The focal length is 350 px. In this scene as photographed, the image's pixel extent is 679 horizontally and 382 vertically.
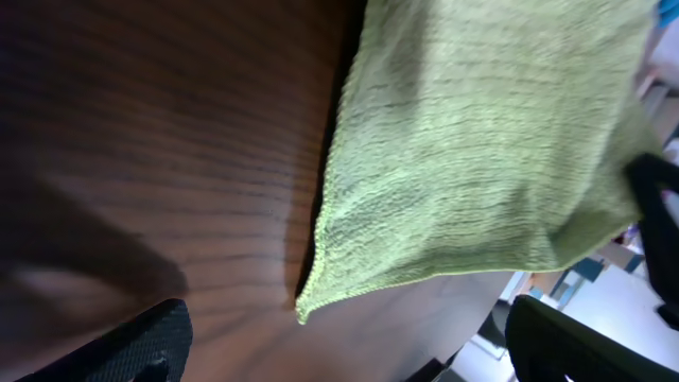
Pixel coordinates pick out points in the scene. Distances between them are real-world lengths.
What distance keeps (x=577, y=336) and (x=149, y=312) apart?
9.4 centimetres

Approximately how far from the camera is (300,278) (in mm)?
146

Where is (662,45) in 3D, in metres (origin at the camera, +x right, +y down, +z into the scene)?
(0.796, -0.366, 0.850)

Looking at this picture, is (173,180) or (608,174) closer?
(173,180)

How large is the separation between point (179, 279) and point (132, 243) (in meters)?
0.021

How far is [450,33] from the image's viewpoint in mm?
128

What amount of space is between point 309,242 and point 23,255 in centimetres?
8.6

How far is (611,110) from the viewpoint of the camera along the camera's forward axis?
0.194 meters

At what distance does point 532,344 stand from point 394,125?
0.086 m

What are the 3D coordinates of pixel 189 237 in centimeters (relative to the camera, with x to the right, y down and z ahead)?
(-4.1, 1.2, 9.3)

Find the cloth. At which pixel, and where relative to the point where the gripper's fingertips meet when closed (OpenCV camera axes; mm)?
(479, 159), offset (76, -52, 94)

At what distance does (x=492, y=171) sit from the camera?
7.85 inches

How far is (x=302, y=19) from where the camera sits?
0.085 meters

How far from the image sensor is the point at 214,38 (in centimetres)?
7.2

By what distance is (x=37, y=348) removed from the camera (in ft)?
0.254

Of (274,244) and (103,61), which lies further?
(274,244)

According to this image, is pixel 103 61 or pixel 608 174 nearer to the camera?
pixel 103 61

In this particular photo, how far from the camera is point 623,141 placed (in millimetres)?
199
